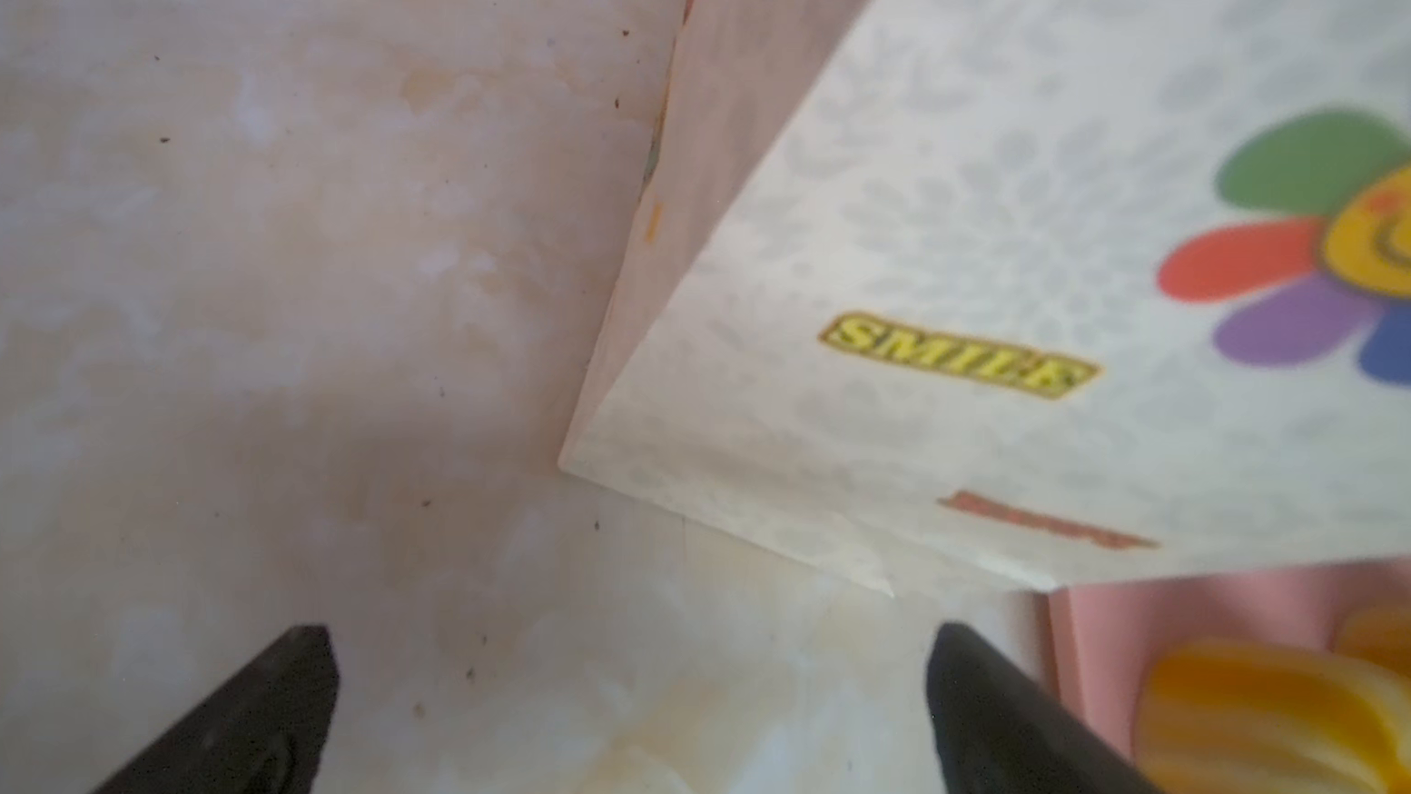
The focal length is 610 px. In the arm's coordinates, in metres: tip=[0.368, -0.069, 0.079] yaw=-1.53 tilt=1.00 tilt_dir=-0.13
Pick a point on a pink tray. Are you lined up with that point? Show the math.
Pink tray: pixel (1118, 626)
Going straight down, the gripper lands at: (546, 675)
Error right in the picture ≈ 0.186 m
Error up in the picture ≈ 0.011 m
Picture right, in the arm's axes = (cos(yaw), sin(yaw)) = (cos(-1.53), sin(-1.53)) = (0.041, -0.999)
Picture up, in the arm's axes = (-sin(yaw), cos(yaw)) = (0.999, 0.041)
Move = error right * picture right + error up * picture up = 0.186 * (0.041, -0.999) + 0.011 * (0.999, 0.041) = (0.019, -0.185) m
New position = tip + move = (0.368, -0.069) + (0.019, -0.185) = (0.387, -0.254) m
Distance to move = sqrt(0.019^2 + (-0.185)^2) = 0.186 m
Lined up (within 0.02 m)? 0.186 >= 0.02, so no
